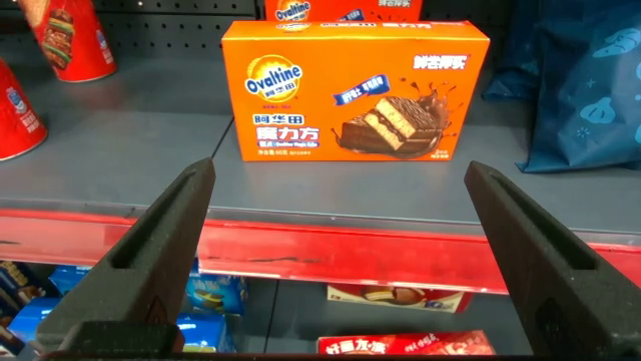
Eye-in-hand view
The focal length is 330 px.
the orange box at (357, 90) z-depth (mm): 246
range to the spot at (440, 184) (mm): 267
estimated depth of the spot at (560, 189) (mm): 261
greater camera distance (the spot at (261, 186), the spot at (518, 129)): spot at (518, 129)
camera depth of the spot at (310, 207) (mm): 242
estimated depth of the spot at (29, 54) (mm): 479
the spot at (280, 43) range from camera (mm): 217
